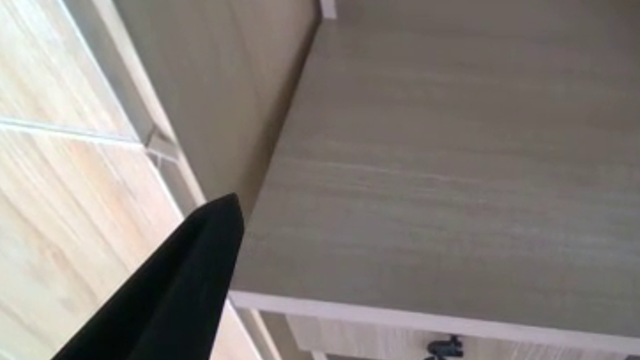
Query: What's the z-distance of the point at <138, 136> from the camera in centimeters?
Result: 37.9
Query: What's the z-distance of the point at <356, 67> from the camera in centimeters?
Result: 57.0
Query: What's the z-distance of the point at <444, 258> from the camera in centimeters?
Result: 42.8
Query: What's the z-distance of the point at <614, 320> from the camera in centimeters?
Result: 38.0
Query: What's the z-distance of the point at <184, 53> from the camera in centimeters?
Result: 39.7
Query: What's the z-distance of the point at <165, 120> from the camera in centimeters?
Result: 38.6
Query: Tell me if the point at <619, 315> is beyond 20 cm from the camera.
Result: Yes
